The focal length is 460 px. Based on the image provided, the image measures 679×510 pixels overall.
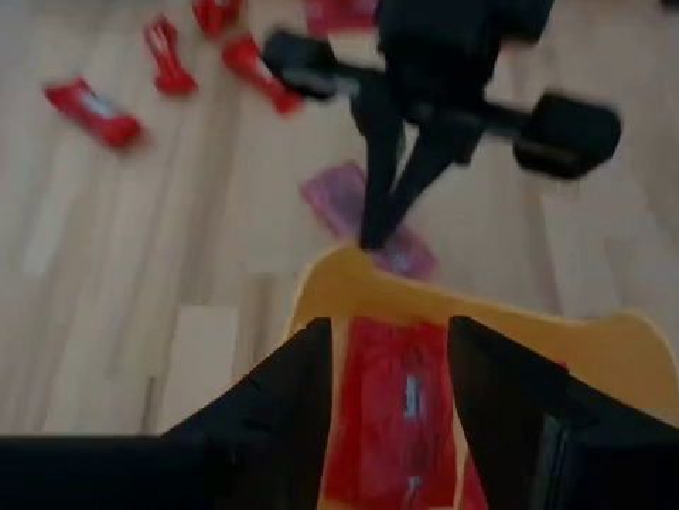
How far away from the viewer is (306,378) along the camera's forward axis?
7.4cm

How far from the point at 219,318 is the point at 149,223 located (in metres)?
0.095

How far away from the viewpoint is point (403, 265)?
335mm

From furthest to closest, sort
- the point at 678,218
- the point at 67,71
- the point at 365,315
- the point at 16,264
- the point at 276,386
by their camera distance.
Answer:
the point at 67,71 → the point at 678,218 → the point at 16,264 → the point at 365,315 → the point at 276,386

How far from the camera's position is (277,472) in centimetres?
5.7

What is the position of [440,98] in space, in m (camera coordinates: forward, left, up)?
(0.236, -0.052, 0.081)

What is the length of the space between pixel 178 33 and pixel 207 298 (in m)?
0.269

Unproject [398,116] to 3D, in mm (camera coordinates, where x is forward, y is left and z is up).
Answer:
(237, -30, 71)

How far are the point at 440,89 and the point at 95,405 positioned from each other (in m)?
0.279

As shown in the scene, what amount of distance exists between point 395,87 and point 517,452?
205 millimetres

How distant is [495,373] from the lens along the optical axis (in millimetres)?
77

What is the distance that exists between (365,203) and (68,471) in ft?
0.722

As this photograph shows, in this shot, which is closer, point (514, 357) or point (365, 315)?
point (514, 357)

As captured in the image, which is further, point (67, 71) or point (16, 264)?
point (67, 71)

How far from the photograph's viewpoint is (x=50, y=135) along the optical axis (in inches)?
14.76

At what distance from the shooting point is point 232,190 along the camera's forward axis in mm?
361

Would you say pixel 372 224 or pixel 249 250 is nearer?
pixel 372 224

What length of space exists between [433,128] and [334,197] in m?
0.137

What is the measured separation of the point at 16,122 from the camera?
379 millimetres

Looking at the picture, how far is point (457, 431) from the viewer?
0.284m

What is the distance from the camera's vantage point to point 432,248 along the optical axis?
347 millimetres

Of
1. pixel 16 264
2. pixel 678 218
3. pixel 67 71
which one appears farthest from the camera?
pixel 67 71

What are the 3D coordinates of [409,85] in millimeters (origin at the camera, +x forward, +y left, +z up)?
(236, -36, 87)
